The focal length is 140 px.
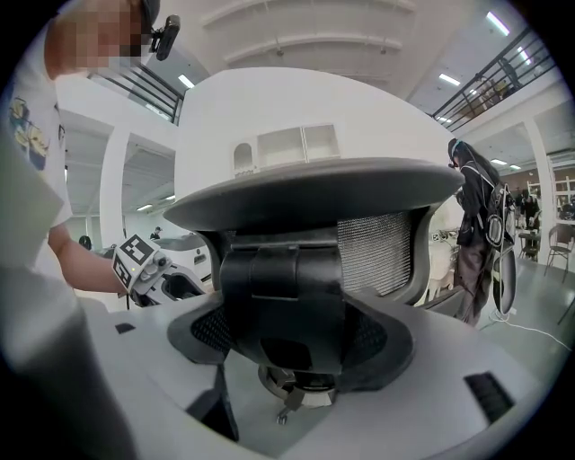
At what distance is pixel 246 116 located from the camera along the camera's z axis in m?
1.285

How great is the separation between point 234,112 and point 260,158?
2.863 ft

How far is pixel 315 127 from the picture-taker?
1.021 meters

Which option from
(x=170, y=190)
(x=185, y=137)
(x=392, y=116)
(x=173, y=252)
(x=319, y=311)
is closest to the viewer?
(x=319, y=311)

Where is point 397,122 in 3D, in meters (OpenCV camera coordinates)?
(1.249, -1.193, 1.072)

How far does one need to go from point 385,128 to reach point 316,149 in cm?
85.2

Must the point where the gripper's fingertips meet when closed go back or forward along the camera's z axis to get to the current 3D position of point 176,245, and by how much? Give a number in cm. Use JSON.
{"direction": "forward", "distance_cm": 84.1}

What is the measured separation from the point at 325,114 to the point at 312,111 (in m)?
0.145

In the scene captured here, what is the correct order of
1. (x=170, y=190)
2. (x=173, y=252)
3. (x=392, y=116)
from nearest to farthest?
1. (x=173, y=252)
2. (x=392, y=116)
3. (x=170, y=190)

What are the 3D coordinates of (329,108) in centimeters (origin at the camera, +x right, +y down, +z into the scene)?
(43.0, -125.5, 114.0)

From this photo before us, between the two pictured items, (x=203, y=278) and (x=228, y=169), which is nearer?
(x=203, y=278)

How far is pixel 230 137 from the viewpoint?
133.9 cm

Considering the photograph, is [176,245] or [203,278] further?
[203,278]

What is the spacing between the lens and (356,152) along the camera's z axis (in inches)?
46.10

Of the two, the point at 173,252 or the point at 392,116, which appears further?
the point at 392,116

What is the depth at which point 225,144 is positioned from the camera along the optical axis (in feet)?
4.450

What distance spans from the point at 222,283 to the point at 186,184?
2.031 metres

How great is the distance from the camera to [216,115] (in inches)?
53.47

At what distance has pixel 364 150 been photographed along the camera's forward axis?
115.6 cm

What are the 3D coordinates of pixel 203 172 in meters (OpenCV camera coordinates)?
(-1.044, -0.655, 1.440)

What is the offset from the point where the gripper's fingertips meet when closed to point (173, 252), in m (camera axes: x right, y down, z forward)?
(-0.941, 0.159, 0.808)

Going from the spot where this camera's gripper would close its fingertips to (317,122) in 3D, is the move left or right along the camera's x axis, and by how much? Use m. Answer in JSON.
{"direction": "right", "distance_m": 0.303}

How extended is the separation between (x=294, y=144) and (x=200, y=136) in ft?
4.261

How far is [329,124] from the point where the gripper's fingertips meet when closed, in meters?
1.343

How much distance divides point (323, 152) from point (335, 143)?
19.2 centimetres

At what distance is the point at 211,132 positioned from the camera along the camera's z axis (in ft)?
4.548

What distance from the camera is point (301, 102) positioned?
1.172 m
